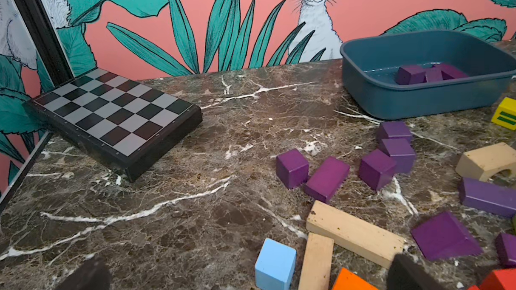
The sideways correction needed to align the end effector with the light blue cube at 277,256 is 1 inch to the right.
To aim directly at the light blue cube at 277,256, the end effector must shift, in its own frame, down.
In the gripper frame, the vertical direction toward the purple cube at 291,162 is down.
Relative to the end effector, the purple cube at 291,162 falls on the right.
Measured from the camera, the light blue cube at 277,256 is 10 inches away.
